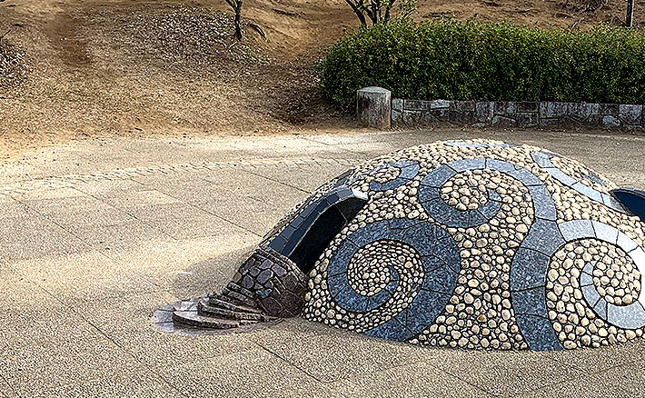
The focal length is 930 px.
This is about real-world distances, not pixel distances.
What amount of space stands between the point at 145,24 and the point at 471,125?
7161 millimetres

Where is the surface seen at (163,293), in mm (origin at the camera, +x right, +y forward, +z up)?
(-1088, 6592, -653)

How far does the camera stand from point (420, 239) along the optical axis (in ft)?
17.9

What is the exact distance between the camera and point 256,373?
16.8ft

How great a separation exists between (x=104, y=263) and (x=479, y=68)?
8.71 metres

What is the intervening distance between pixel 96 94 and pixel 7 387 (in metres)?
10.8

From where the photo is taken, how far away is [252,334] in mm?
5657

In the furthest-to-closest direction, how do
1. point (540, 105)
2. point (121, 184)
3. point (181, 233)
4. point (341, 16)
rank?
1. point (341, 16)
2. point (540, 105)
3. point (121, 184)
4. point (181, 233)

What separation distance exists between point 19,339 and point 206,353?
116cm

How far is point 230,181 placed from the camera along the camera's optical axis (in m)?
10.5

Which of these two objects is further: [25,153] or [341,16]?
[341,16]

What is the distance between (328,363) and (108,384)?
1.16 meters

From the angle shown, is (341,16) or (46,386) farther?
(341,16)

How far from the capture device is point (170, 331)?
580 cm

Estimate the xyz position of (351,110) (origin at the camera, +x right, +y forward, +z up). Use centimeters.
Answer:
(47, 1492, 139)

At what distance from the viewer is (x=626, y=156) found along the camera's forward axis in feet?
39.2

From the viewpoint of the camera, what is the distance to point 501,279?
527 cm

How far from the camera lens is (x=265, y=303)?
5.84 metres

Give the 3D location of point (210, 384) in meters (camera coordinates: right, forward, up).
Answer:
(-0.59, 4.98, -0.98)

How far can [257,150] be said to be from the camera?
12.5 m

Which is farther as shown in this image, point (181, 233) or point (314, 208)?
point (181, 233)

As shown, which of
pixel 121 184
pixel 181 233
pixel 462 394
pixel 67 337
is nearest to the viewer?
pixel 462 394

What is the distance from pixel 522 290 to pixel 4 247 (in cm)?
449
